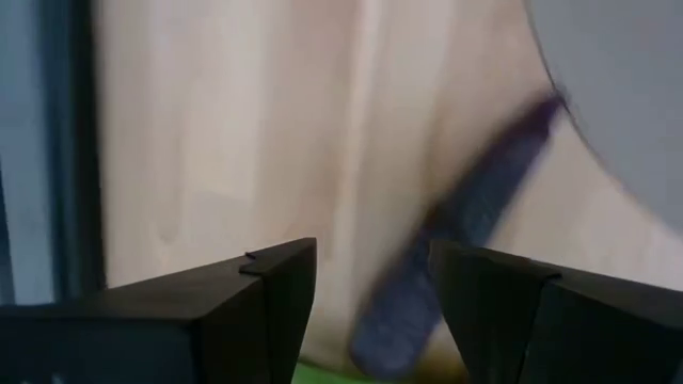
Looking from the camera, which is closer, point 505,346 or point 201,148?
point 505,346

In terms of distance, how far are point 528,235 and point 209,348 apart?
0.182m

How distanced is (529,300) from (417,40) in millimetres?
151

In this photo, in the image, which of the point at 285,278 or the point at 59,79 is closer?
the point at 285,278

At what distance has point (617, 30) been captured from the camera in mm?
159

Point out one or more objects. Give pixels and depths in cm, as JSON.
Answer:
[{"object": "eggplant", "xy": [470, 235], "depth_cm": 18.8}]

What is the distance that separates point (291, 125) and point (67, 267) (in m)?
0.176

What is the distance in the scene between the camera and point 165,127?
210mm

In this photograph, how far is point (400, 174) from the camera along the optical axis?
19.0 cm

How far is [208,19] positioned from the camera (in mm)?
196

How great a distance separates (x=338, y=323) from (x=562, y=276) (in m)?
0.167

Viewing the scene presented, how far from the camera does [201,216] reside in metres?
0.215

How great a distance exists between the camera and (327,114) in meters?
0.192

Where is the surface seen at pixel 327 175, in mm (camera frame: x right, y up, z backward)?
(-10, 11, -197)

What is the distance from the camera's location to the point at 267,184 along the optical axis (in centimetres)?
20.4

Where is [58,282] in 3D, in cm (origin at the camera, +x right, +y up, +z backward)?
(-19.1, -5.8, -22.8)

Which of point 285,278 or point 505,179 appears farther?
point 505,179

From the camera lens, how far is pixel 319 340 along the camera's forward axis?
0.214 metres
